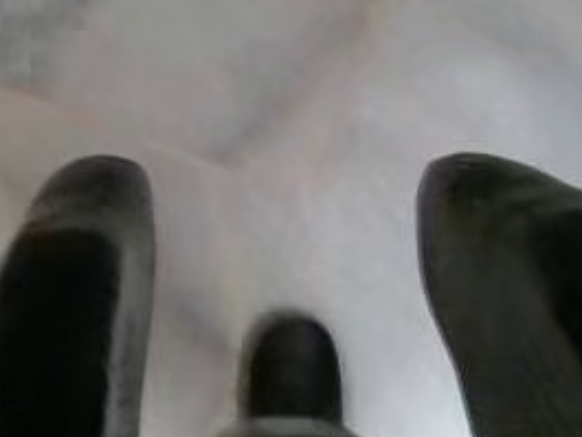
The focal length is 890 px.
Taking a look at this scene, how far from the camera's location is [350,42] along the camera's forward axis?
2.125 ft

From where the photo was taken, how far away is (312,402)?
24.19 inches

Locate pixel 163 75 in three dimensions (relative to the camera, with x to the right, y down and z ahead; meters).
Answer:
(-0.097, -0.108, 0.651)

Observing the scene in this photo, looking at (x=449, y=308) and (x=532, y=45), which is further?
(x=532, y=45)

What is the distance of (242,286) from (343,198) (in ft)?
0.318

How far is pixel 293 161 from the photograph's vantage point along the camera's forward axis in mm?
648

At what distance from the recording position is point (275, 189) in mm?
647

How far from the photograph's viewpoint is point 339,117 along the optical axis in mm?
647

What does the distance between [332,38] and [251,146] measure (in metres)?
0.100

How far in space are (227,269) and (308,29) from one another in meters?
0.187

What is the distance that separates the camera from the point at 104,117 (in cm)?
65.3

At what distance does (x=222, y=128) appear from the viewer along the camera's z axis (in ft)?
2.132

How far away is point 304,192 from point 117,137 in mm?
146

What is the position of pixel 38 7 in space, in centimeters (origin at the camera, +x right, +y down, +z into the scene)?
(-19.8, -16.4, 65.6)

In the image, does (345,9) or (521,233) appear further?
(345,9)

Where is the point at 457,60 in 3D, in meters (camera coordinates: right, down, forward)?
(0.119, -0.115, 0.646)

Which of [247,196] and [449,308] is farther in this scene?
[247,196]

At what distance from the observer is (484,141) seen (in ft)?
2.114

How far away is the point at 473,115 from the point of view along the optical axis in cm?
64.5

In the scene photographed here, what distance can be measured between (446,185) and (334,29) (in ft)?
1.852
